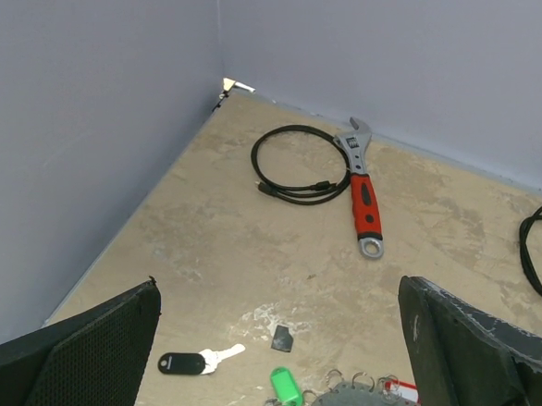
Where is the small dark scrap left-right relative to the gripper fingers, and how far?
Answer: 18 millimetres to the left
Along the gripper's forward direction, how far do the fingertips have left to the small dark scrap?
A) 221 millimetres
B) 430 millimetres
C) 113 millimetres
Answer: C)
